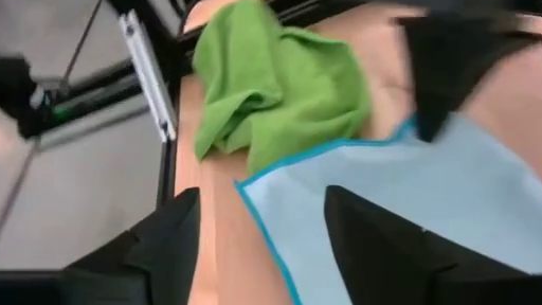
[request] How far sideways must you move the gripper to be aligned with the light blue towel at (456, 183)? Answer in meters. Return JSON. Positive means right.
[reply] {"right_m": 0.15}
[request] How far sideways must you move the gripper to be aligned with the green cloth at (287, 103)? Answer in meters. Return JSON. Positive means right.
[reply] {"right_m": 0.04}
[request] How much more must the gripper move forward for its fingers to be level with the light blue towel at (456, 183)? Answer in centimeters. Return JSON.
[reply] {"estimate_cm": 12}
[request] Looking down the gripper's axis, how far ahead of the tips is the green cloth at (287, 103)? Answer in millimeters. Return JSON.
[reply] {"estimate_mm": 206}
